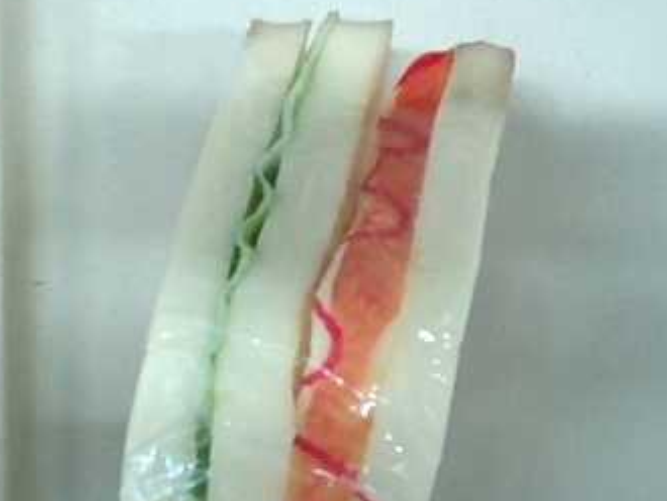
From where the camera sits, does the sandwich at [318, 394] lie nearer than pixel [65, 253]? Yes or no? Yes
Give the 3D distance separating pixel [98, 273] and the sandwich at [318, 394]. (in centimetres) 11.0 centimetres
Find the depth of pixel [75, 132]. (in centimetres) 19.1 centimetres
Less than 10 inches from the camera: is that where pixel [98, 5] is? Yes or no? Yes
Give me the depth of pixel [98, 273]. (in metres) 0.201 metres
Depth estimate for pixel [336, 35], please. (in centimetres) 13.4 centimetres
